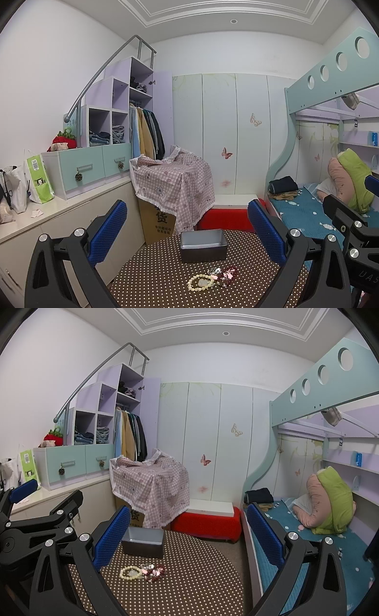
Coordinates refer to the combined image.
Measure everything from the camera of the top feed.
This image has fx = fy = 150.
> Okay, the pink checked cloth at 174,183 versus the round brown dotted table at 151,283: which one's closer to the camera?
the round brown dotted table
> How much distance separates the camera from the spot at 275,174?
roughly 1.598 m
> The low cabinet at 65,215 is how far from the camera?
roughly 0.556 m
